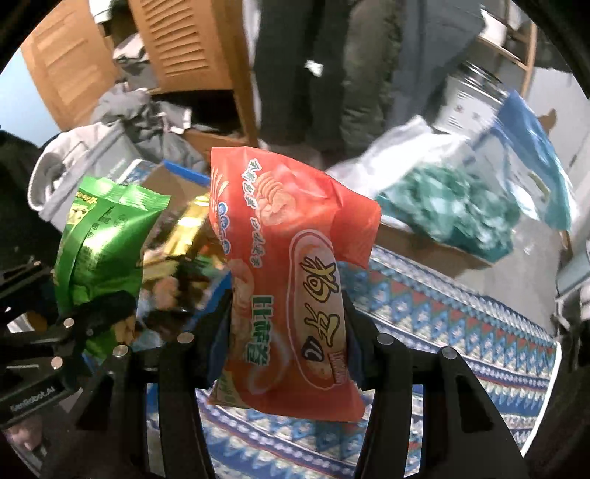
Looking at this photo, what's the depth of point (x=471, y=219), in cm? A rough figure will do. Close to 29 cm.
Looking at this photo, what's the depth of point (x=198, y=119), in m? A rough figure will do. Its depth is about 0.85 m.
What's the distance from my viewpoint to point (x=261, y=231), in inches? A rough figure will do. 4 in from the camera.
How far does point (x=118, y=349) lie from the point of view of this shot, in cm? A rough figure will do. About 6 cm from the camera.
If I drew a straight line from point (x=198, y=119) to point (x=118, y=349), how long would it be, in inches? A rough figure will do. It's about 40 in.
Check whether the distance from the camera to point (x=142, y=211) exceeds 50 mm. yes
